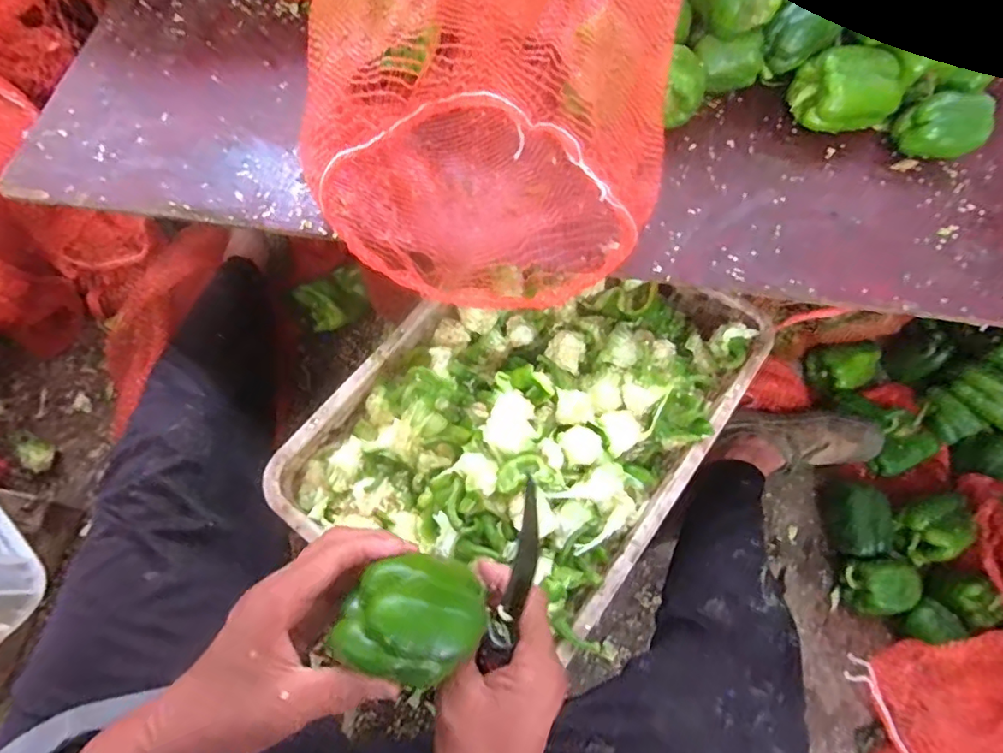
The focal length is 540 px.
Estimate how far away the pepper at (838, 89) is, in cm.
63.4
